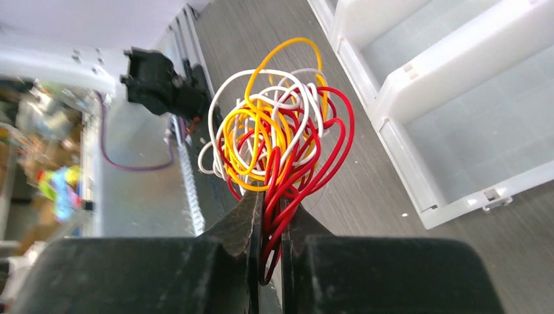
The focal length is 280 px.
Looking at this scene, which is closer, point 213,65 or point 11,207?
point 213,65

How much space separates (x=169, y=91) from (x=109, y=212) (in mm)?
415

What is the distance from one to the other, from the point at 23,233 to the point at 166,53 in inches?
142.89

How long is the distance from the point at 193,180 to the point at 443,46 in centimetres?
43.0

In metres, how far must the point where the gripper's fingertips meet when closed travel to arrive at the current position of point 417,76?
0.173

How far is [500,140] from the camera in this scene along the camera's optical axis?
0.845 feet

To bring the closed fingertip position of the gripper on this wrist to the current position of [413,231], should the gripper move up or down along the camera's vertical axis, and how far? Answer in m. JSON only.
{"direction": "down", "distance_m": 0.058}

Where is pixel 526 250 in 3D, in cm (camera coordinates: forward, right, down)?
(23.2, 20.6, 7.7)

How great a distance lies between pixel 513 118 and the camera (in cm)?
25.5

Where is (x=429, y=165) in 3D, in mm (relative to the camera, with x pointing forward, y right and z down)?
(290, 156, 7)

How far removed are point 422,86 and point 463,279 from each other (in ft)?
0.823

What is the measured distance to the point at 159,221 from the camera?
55.6 cm

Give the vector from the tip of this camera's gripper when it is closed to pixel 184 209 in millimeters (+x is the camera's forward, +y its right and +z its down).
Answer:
(365, -168, 77)

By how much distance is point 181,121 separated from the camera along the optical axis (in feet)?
1.915

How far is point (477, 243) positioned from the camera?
25.3 cm

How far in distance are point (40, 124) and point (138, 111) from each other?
3.151 m

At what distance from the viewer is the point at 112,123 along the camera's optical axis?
0.806m

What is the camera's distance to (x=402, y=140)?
0.268 m

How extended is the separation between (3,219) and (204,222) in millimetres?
3832

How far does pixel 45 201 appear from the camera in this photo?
9.203ft

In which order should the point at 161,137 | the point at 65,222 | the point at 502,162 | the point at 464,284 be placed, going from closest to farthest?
1. the point at 464,284
2. the point at 502,162
3. the point at 161,137
4. the point at 65,222

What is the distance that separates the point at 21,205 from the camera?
319.5 centimetres

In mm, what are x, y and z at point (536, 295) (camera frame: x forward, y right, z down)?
(224, 206, 109)

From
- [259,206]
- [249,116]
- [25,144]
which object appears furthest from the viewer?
[25,144]

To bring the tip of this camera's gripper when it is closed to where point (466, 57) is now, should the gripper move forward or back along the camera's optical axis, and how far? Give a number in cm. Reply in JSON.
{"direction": "forward", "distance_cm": 7.9}

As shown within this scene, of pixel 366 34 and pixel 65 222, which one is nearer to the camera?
pixel 366 34

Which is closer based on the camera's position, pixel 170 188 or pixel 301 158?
pixel 301 158
